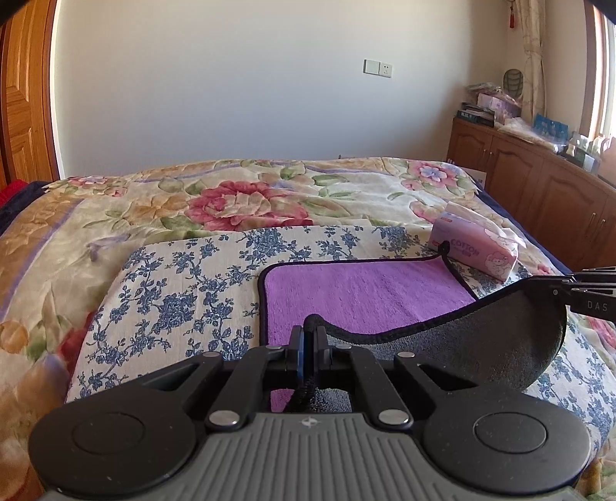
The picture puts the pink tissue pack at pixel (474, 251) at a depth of 0.404 m.
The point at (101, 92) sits 1.027 m from the camera.
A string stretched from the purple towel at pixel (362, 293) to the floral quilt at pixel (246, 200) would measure 0.385 m.
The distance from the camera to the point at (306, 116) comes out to 1.404 m.
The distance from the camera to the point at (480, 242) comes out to 0.393 m.
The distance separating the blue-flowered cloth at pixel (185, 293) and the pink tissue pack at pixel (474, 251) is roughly 0.425 m.
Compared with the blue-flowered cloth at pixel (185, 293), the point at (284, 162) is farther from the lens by 0.469 m.
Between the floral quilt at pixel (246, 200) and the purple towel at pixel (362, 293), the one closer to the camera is the purple towel.
